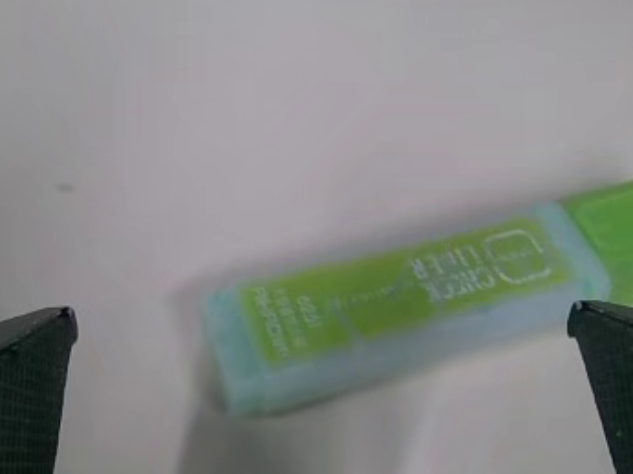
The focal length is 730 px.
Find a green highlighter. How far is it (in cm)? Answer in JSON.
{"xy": [467, 293], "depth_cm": 14.1}
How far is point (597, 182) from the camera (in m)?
0.178
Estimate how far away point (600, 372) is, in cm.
9.4
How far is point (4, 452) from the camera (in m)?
0.074
